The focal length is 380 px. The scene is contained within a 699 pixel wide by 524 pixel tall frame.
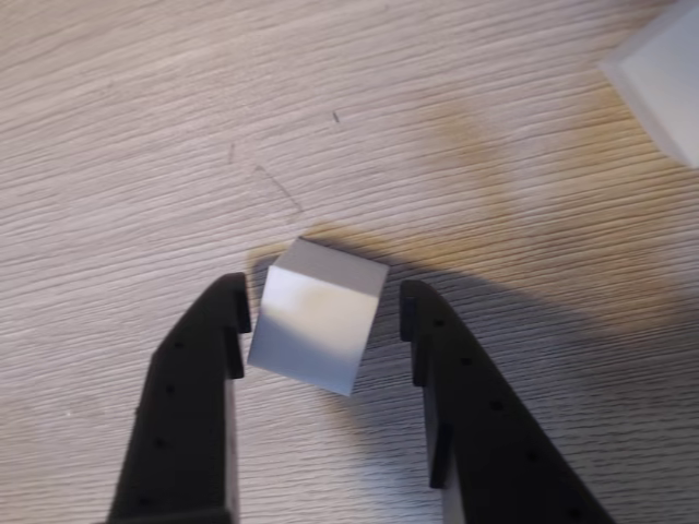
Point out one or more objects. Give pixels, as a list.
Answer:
- white block (317, 328)

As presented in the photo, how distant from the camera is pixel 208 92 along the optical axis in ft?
0.372

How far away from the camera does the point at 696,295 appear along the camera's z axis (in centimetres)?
11.1

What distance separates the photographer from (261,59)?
110 mm

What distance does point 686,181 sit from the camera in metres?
0.105

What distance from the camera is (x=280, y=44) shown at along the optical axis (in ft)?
0.357

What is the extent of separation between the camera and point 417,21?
0.342ft
